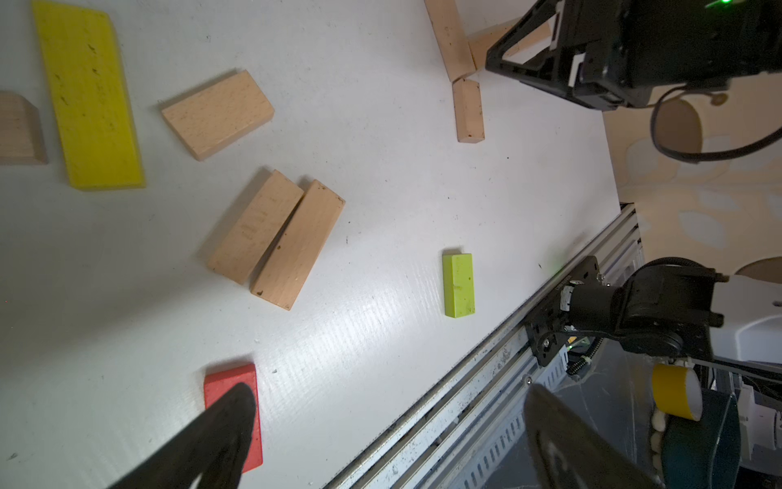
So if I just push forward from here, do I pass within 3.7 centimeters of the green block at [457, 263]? nope
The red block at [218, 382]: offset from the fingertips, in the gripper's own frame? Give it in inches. left by 4.2 inches, down by 2.4 inches and forward by 2.0 inches
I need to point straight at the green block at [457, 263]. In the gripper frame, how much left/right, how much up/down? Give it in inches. right by 2.7 inches and down by 2.1 inches
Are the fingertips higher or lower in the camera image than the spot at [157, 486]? higher
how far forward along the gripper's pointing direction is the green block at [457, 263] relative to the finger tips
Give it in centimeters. 17.4 centimeters
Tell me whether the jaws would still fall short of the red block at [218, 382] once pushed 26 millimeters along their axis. yep
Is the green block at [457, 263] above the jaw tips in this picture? yep
